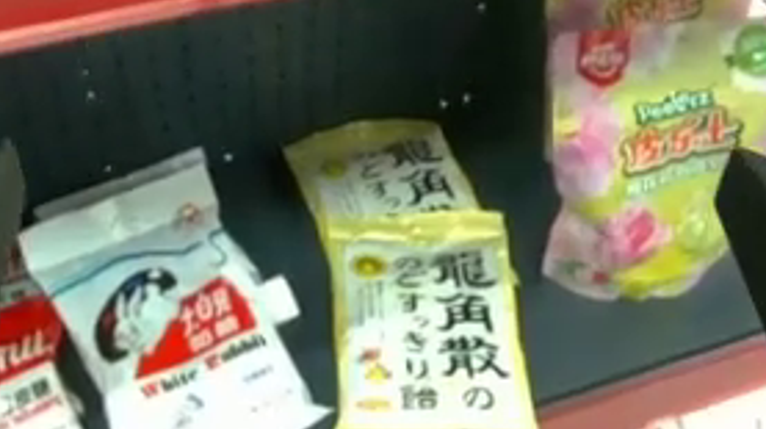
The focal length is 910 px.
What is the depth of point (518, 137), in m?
0.764
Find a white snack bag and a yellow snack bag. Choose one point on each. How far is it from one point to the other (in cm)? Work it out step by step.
White snack bag: pixel (139, 269), depth ≈ 61.0 cm
Yellow snack bag: pixel (430, 355), depth ≈ 59.7 cm
Difference in the image plane ≈ 20.1 cm
Depth difference = 61.0 − 59.7 = 1.3 cm
Distance = √(difference in the image plane² + depth difference²) = √(20.1² + 1.3²) = 20.1 cm
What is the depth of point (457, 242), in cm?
66.5
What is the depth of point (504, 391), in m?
0.582
